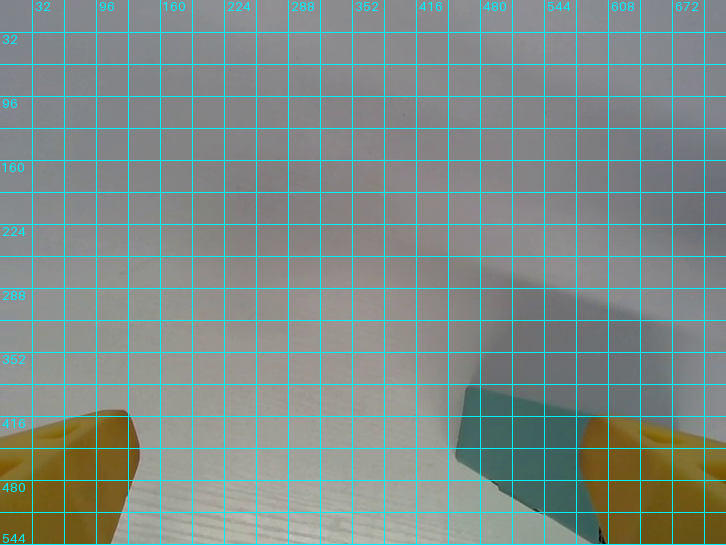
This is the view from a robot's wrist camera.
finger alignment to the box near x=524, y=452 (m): 0.064 to the right, then 0.072 down
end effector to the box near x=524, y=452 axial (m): 0.061
